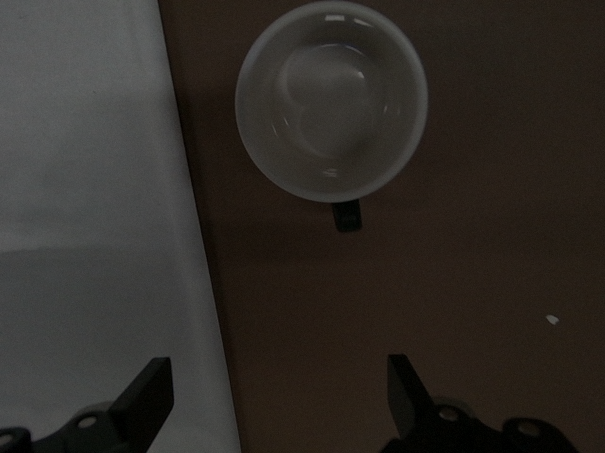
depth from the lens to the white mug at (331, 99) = 10 in.
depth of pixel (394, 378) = 5 in.
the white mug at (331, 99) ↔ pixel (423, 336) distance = 9 in.
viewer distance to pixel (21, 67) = 11 in.
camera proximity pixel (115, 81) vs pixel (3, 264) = Pixel (115, 81).
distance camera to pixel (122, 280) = 13 in.
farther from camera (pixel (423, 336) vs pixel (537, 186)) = Pixel (423, 336).
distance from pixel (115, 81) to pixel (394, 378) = 11 in.
